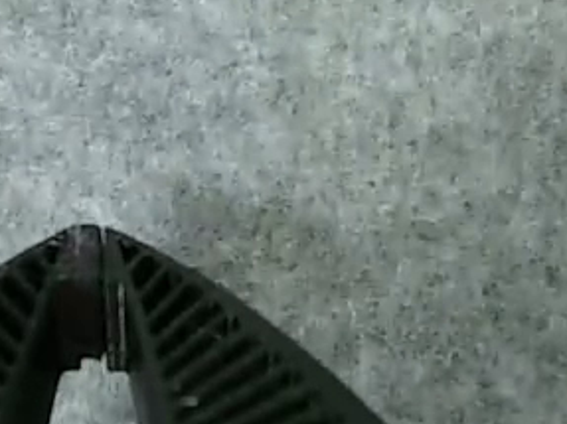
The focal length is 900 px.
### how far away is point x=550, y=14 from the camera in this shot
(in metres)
approx. 0.143 metres

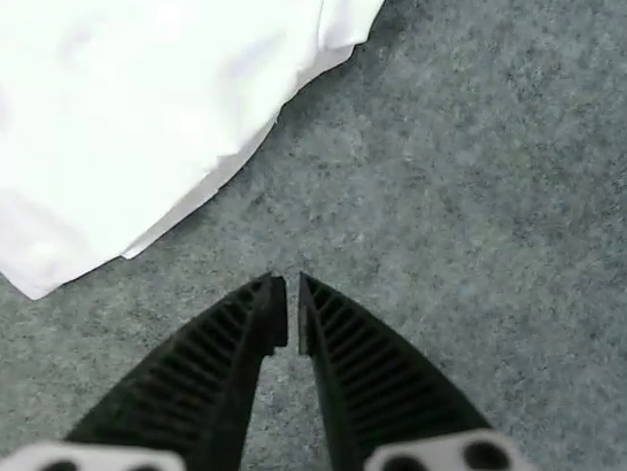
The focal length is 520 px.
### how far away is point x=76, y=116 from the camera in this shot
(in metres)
approx. 0.209 metres

